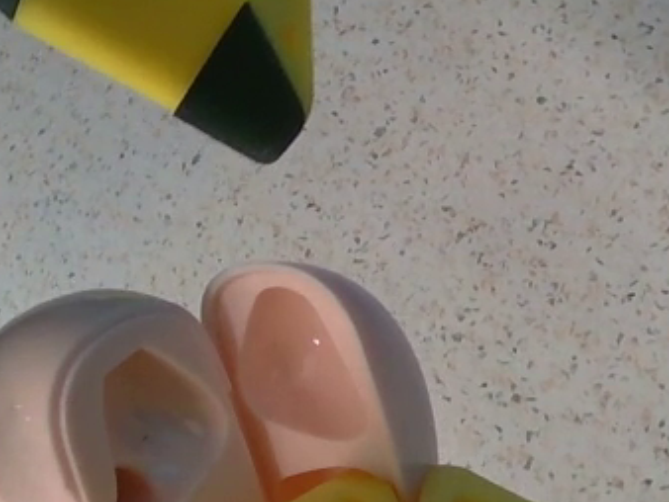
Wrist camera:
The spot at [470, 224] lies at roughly 10.8 in from the camera.
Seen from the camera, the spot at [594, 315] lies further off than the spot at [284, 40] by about 4.8 in.
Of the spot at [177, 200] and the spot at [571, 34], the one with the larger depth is the spot at [177, 200].
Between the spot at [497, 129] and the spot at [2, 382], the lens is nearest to the spot at [2, 382].
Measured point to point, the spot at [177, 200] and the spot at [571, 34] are 6.9 in apart.
